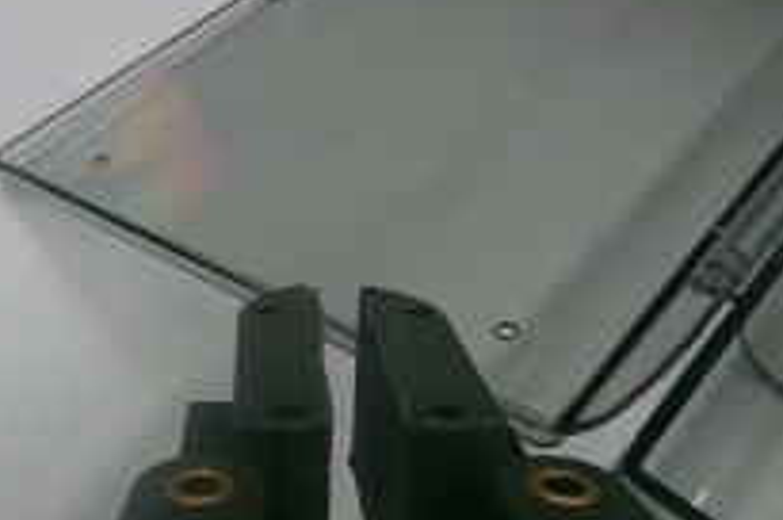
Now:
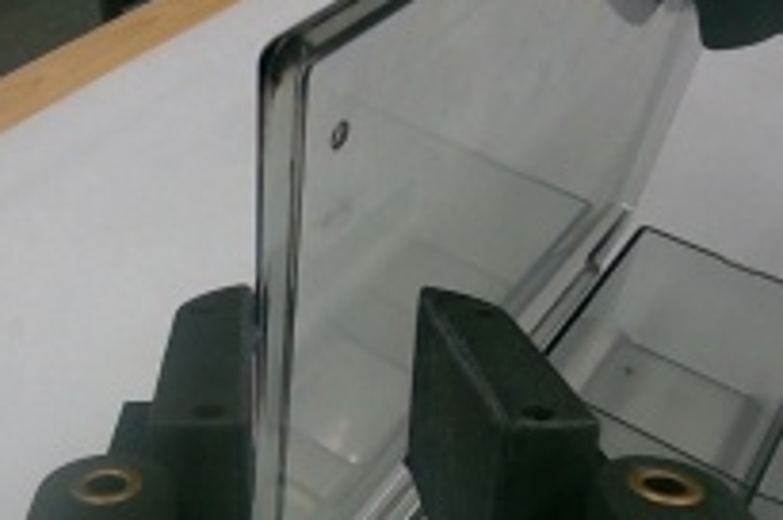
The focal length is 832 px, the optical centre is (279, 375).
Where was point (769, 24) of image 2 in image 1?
moved
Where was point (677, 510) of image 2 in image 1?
on the gripper
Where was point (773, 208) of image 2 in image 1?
out of view
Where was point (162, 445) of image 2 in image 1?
on the gripper
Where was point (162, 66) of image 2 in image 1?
out of view
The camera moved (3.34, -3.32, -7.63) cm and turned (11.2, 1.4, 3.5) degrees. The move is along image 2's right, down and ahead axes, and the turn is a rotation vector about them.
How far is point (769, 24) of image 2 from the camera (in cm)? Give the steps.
In image 1: it moved, so can't triangulate
Depth: about 18.9 cm
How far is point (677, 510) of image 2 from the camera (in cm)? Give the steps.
In image 1: it moves with the camera, so can't triangulate
Depth: about 7.0 cm
